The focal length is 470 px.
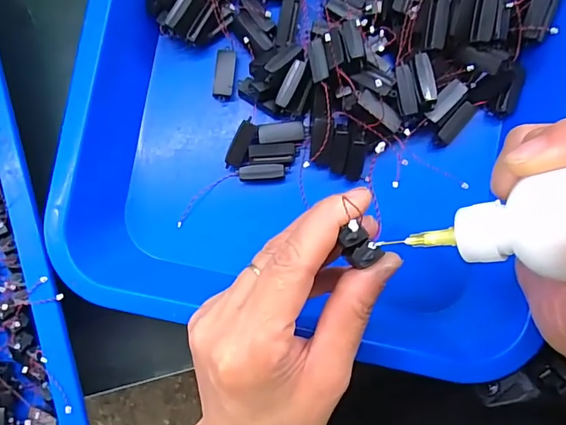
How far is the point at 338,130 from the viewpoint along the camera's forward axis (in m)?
0.270

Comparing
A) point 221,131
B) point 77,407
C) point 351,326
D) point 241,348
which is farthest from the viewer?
point 221,131

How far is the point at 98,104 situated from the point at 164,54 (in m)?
0.061

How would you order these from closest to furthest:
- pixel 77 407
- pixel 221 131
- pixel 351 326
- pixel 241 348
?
1. pixel 241 348
2. pixel 351 326
3. pixel 77 407
4. pixel 221 131

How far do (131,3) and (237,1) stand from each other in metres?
0.061

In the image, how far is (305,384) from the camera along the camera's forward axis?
0.196 metres

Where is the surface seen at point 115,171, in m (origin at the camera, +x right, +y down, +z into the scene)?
(-0.100, -0.025, 0.278)

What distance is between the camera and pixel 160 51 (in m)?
0.294

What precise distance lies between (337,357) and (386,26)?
190mm

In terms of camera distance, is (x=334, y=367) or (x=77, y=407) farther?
(x=77, y=407)

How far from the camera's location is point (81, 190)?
10.04 inches

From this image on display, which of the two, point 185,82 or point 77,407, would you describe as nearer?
point 77,407

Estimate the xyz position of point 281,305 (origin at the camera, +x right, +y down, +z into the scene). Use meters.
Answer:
(-0.001, 0.036, 0.179)

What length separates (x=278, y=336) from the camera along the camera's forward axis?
0.585ft

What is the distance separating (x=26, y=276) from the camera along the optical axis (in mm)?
248

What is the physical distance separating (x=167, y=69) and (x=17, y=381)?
0.709ft

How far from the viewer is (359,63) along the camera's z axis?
253mm

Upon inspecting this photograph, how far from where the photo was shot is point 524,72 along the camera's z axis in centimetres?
27.8

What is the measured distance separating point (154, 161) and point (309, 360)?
0.530ft

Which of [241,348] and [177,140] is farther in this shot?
[177,140]

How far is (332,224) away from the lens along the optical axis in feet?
0.614

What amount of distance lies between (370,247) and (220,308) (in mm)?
67

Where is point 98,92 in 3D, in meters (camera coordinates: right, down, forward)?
(-0.102, -0.066, 0.257)
